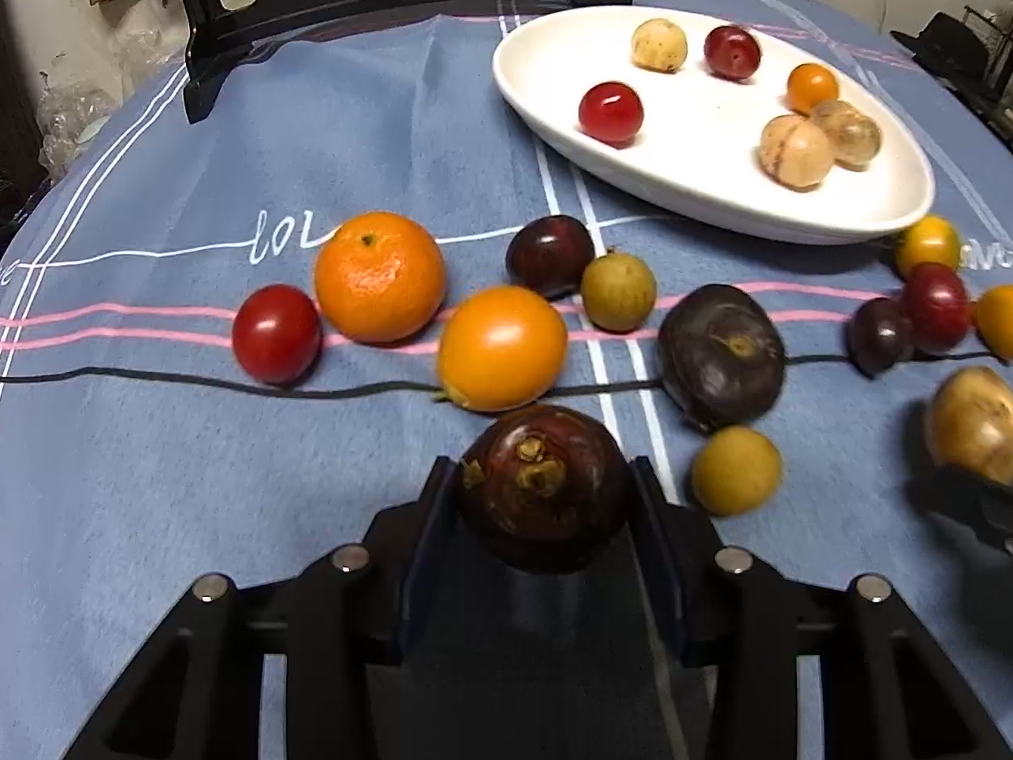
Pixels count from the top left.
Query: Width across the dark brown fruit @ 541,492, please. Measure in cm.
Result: ~4.0 cm
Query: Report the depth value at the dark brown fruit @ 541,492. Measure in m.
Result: ~0.105 m
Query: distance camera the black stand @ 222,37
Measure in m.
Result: ~0.278 m
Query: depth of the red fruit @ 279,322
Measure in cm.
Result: ~13.6 cm
